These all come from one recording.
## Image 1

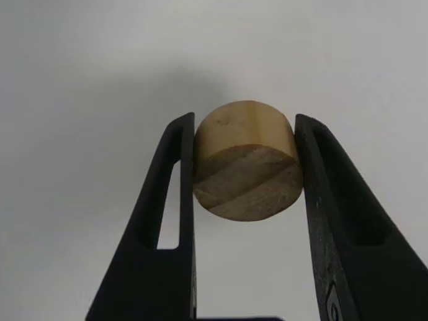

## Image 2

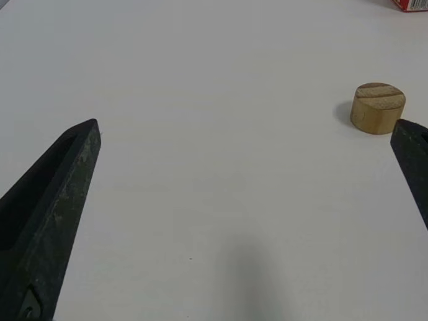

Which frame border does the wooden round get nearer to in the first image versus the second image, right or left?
left
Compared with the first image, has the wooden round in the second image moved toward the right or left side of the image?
right
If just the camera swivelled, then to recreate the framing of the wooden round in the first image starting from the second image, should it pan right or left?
right
